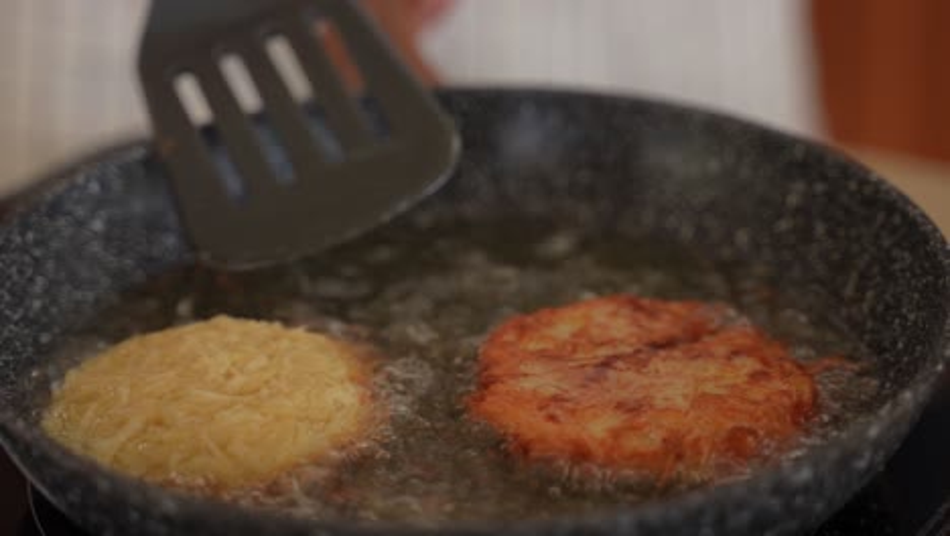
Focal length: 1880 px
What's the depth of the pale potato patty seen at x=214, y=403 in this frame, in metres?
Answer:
About 0.505 metres.
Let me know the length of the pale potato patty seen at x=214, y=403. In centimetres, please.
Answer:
About 8.8 centimetres.
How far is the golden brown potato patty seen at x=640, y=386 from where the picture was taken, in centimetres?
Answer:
About 51.4 centimetres.
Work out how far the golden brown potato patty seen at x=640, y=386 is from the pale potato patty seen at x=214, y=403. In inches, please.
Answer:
About 4.6 inches.
